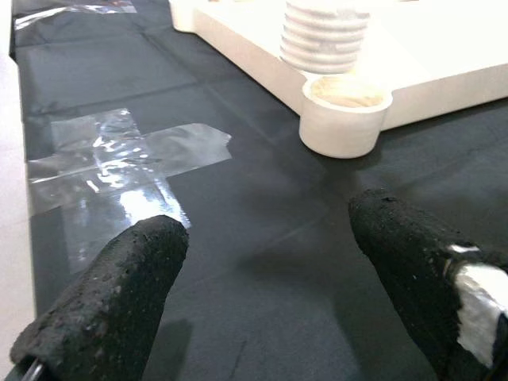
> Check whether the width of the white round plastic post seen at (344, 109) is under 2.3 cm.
No.
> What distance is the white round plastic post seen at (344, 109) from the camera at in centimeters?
19.7
